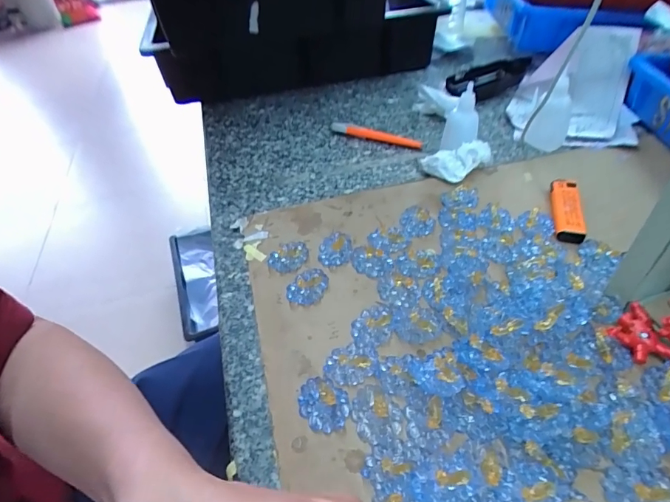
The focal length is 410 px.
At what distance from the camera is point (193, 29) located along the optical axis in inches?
17.49

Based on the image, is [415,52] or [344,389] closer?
[344,389]

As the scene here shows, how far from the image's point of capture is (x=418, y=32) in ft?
1.850

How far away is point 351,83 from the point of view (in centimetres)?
64.7

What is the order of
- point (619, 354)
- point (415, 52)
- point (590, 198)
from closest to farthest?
1. point (619, 354)
2. point (590, 198)
3. point (415, 52)

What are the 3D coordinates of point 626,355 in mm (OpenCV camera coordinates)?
(200, 72, 284)

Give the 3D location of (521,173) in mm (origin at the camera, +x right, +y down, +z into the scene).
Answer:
(201, -84, 446)

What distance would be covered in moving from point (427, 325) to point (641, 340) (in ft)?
0.468

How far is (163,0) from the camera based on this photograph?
441 millimetres

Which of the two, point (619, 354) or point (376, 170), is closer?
point (619, 354)

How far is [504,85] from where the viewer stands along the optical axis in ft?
1.910

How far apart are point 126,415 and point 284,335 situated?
0.408ft

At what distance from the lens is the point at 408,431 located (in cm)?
25.8

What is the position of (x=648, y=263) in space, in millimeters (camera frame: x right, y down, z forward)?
(214, 9, 282)

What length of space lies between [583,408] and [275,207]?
1.053ft

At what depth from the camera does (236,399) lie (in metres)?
0.290

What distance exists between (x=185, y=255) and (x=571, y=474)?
1233 millimetres

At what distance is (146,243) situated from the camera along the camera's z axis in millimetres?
1745

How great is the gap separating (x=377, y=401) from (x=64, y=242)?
1.978 meters

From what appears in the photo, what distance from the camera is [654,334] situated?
282mm

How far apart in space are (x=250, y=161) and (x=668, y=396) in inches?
17.56

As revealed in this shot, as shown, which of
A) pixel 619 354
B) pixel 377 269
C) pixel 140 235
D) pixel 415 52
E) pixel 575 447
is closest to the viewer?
pixel 575 447

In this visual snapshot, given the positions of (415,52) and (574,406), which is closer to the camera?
(574,406)
